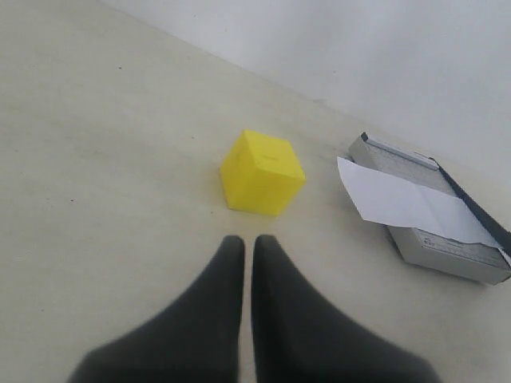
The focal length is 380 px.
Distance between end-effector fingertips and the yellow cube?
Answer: I estimate 0.245m.
